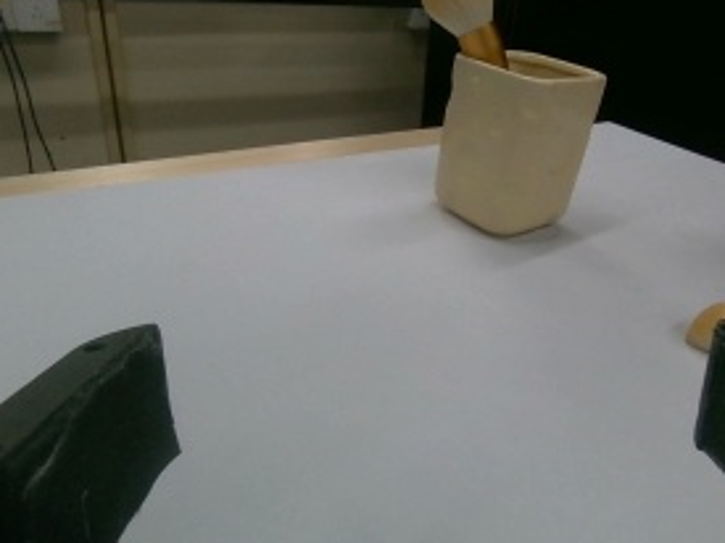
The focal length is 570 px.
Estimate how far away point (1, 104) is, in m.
1.227
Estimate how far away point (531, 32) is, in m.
1.342
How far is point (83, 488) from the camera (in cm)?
6.7
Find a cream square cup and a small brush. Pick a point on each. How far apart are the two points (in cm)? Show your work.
Cream square cup: pixel (523, 109), depth ~ 35.1 cm
Small brush: pixel (481, 43), depth ~ 36.8 cm
Difference in the image plane ~ 5.4 cm
Depth difference = 36.8 - 35.1 = 1.7 cm
Total distance = sqrt(difference in the image plane**2 + depth difference**2) = sqrt(5.4**2 + 1.7**2) = 5.7 cm
